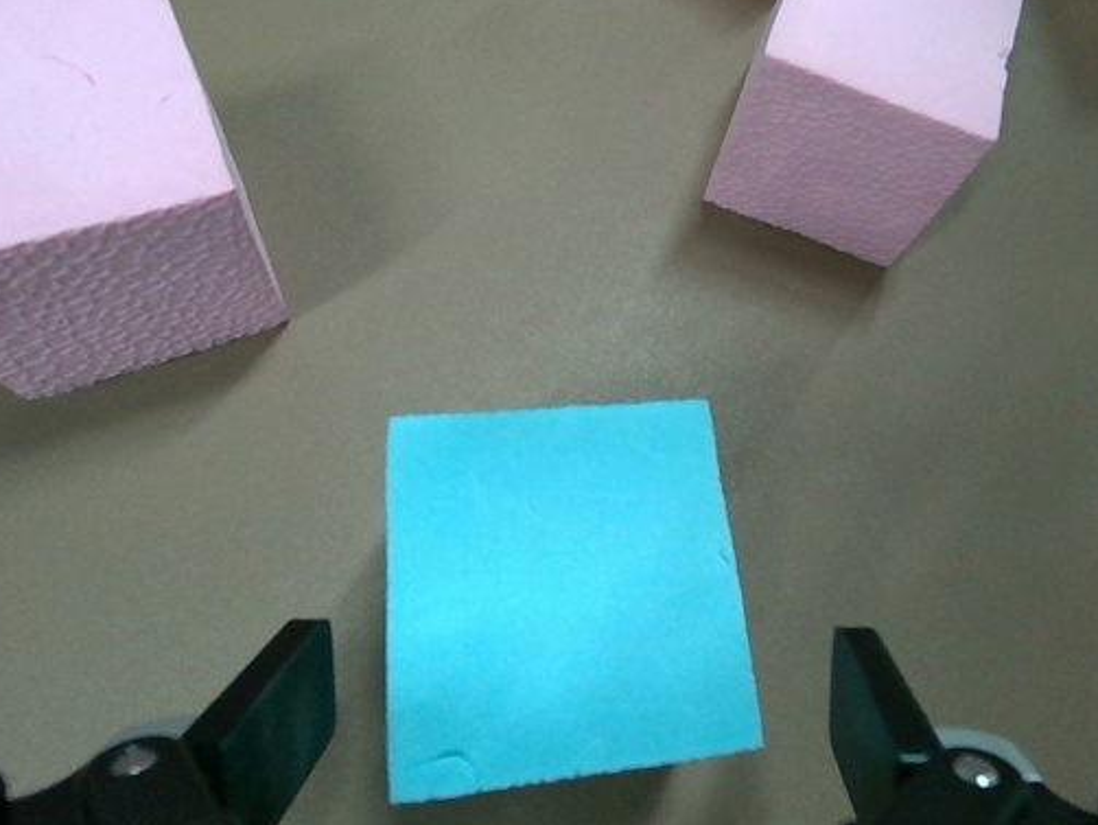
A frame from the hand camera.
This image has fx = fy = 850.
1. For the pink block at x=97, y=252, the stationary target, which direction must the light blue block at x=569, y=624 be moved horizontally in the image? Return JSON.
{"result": "left"}
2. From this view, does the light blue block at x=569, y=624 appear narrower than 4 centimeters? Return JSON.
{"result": false}
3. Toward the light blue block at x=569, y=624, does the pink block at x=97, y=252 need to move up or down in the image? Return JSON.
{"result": "down"}
